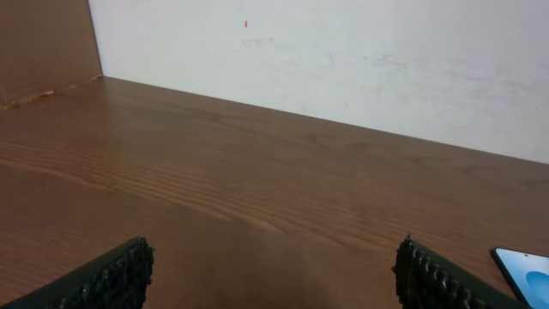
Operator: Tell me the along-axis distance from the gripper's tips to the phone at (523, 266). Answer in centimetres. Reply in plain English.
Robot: Along where the gripper points, the separation between its tips and the phone at (523, 266) is 15.5 cm.
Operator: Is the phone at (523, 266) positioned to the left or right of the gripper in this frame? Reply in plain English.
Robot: The phone at (523, 266) lies to the gripper's right.
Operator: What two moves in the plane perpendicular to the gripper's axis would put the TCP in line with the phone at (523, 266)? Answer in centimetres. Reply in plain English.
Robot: The alignment correction needed for the phone at (523, 266) in the gripper's own frame is 28.0 cm to the right and 17.9 cm down.
